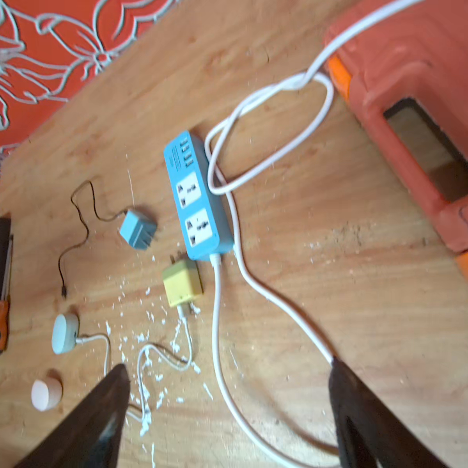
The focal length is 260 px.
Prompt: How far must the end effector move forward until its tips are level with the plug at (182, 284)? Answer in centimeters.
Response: 20 centimeters

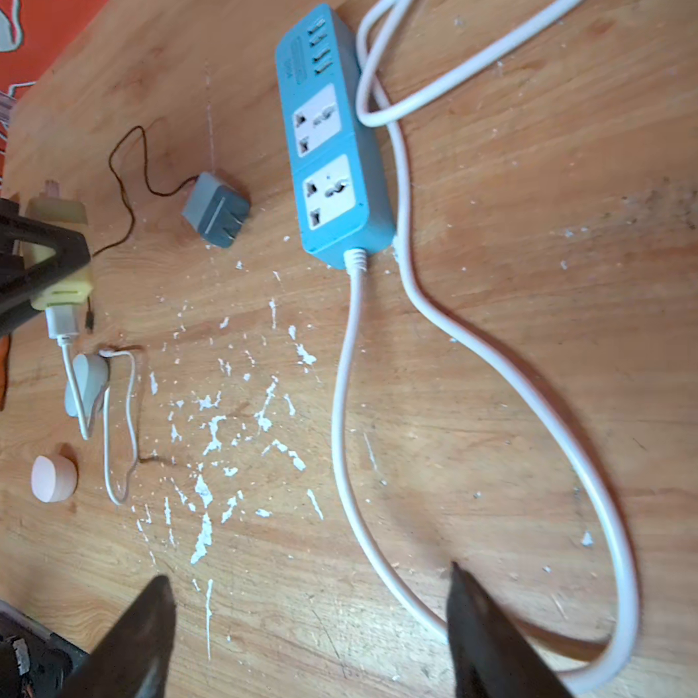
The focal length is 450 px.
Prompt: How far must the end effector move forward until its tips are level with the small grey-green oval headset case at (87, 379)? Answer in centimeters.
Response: 31 centimeters

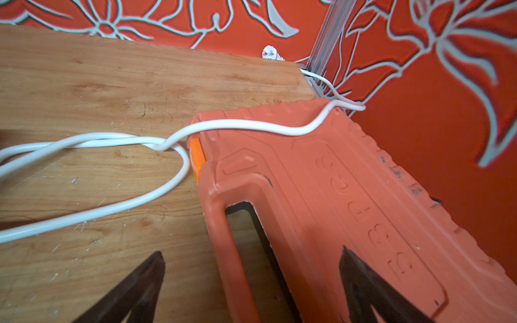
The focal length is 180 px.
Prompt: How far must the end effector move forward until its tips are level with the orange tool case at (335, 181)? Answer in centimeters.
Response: 7 centimeters

